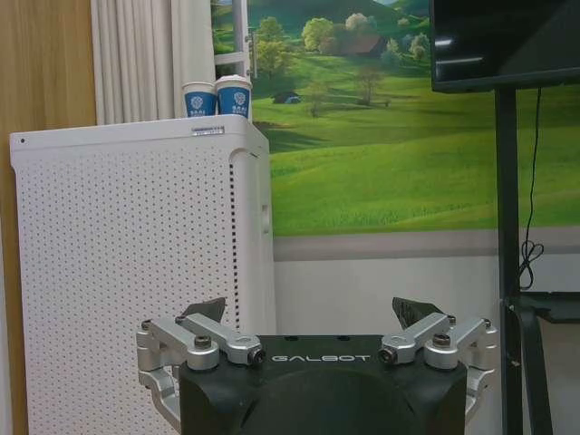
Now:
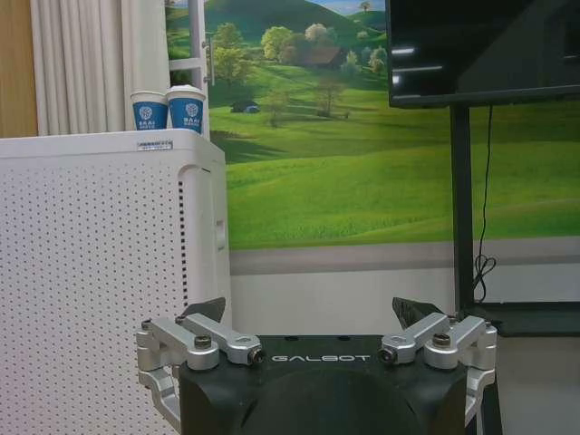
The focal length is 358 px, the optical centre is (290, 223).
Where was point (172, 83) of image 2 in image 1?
[218, 76]
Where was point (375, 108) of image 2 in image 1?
[416, 95]
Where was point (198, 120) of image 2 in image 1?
[245, 109]
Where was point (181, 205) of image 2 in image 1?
[232, 186]
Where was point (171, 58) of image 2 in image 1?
[216, 53]
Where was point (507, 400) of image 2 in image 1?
[556, 393]
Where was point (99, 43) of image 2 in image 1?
[151, 41]
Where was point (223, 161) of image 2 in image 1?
[267, 149]
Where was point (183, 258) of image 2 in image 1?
[234, 237]
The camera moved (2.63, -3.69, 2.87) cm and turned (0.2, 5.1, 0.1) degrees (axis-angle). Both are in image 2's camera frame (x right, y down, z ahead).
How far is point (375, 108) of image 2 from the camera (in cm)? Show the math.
Same point in image 1: (416, 95)
Lens distortion: small
Corrected for the turn = (416, 95) rotated by (-0.2, -5.1, -0.1) degrees = (381, 100)
Disparity in y = 100 − 108 = -8 px, too small to triangulate
Depth ≈ 112.6 cm
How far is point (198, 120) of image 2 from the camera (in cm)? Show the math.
Same point in image 1: (245, 109)
Lens distortion: small
Corrected for the turn = (245, 109) rotated by (-0.2, -5.1, -0.1) degrees = (212, 109)
Disparity in x = 212 − 198 = 14 px
Pixels from centre = 212 − 290 = -78 px
Depth = (focal length × move right − pixels from centre × move ahead) ÷ disparity = (358 × 2.63 − (-78) × 2.87) ÷ 14 = (941.54 − (-223.86)) ÷ 14 = 1165.4 ÷ 14 = 83.2 cm
